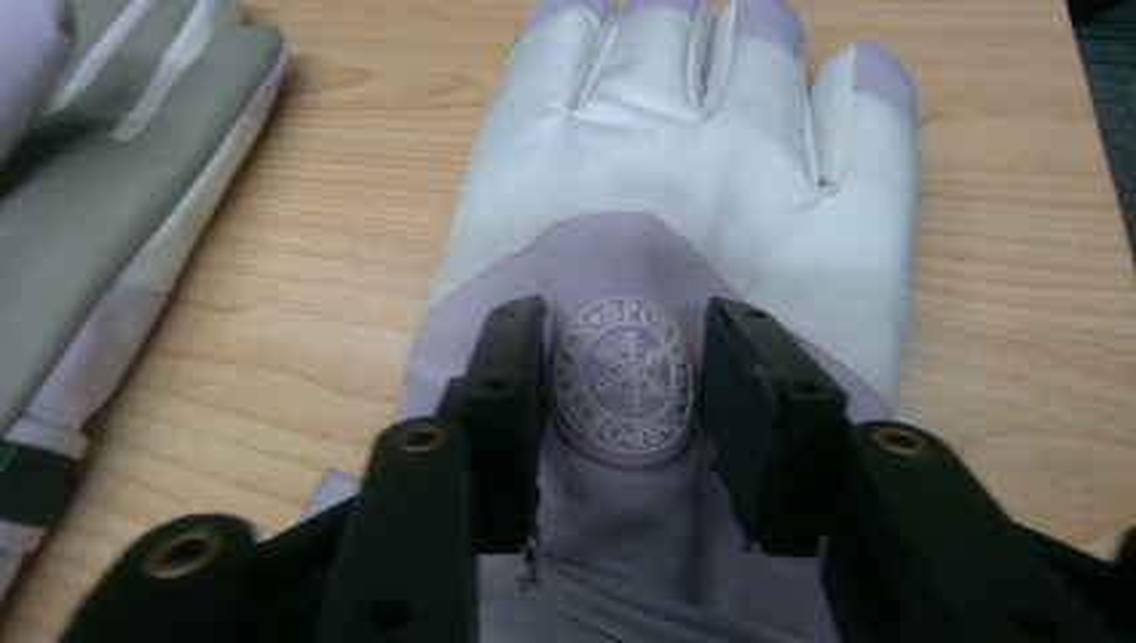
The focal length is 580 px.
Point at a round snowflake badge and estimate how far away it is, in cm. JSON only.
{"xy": [620, 371], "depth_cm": 9.6}
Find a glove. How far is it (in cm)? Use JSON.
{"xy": [119, 167], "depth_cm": 15.8}
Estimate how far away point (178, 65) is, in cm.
18.1
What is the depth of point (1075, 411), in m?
0.129
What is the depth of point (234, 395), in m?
0.151
